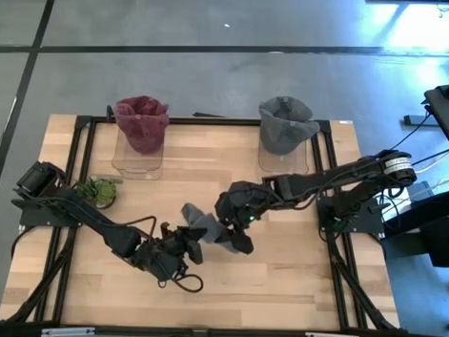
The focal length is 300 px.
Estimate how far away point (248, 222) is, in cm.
79.7
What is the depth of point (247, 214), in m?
0.781
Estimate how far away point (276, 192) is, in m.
0.743
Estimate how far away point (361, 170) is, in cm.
66.9
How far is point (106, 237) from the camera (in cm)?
70.4
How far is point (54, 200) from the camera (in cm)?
64.8
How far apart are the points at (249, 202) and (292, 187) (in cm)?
11.1
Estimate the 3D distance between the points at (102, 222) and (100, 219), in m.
0.010
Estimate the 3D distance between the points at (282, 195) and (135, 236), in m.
0.366
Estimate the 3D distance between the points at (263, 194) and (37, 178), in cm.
51.5
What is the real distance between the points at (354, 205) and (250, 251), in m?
0.360
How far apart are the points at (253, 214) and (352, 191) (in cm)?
31.5
